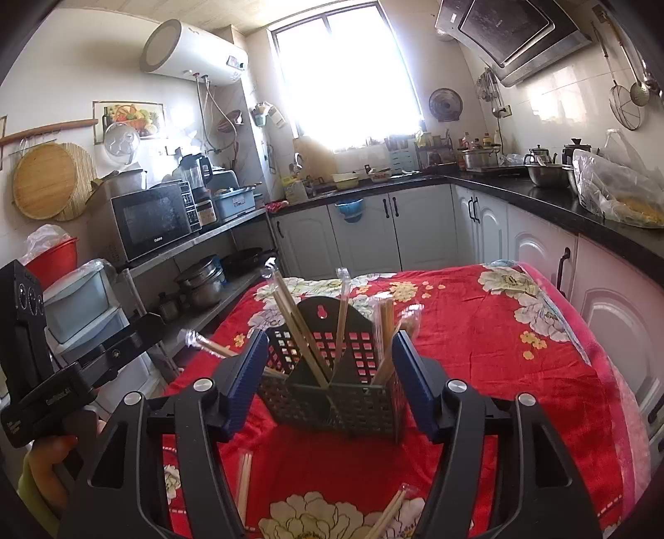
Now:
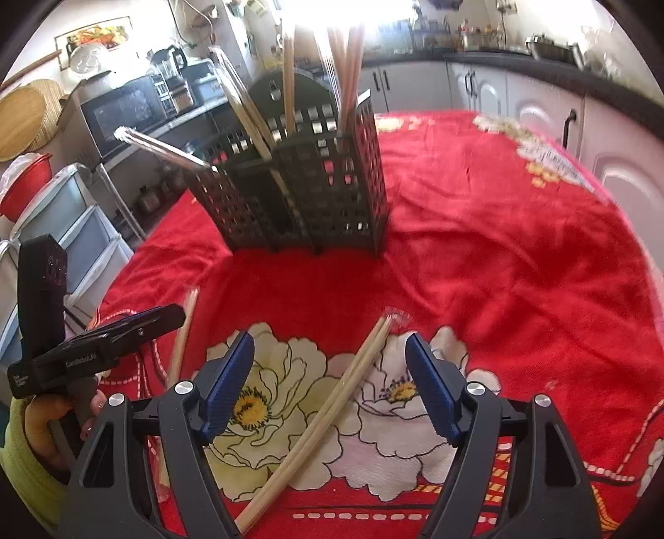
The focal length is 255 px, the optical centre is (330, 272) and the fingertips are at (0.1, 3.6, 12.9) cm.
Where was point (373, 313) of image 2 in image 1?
[393, 486]
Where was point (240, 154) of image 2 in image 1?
[295, 370]
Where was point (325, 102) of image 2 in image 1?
[364, 331]
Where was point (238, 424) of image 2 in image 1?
out of view
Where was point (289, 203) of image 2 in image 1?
[335, 411]
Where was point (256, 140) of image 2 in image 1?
[304, 349]
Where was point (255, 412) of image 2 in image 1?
out of view
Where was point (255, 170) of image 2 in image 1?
[311, 391]
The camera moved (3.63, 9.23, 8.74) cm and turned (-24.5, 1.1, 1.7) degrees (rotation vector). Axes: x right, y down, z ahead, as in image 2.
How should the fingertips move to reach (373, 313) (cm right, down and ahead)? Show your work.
Match in image 1: (393, 486)
Lens distortion: too large to triangulate
Depth ≈ 17.1 cm
Right of the camera = (x - centre x) × depth / focal length = (373 - 330) × 17.1 / 255 = 2.9 cm
Down from the camera = (y - centre y) × depth / focal length = (313 - 272) × 17.1 / 255 = 2.7 cm
From the fingertips = (right, down, depth) - fingertips = (2.9, 2.7, 17.1) - (0.1, 3.6, 12.9) = (2.8, -0.9, 4.2) cm
Is that point where the fingertips would close? no
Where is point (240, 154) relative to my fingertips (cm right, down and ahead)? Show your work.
Match in image 1: (295, 370)
Lens distortion: too large to triangulate
Depth ≈ 19.6 cm
Right of the camera ≈ -7.9 cm
Down from the camera ≈ -10.3 cm
From the fingertips = (right, down, depth) - fingertips = (-7.9, -10.3, 19.6) - (0.1, 3.6, 12.9) = (-8.0, -13.9, 6.7) cm
Is that point where the fingertips would close? no
